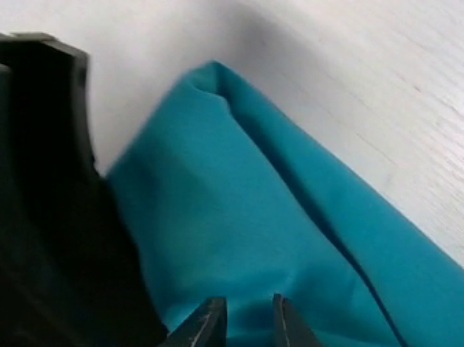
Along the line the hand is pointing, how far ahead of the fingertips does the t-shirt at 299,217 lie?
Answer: 3.4 cm
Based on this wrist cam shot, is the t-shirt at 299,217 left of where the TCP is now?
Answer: nope
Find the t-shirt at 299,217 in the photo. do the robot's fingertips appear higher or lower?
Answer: lower
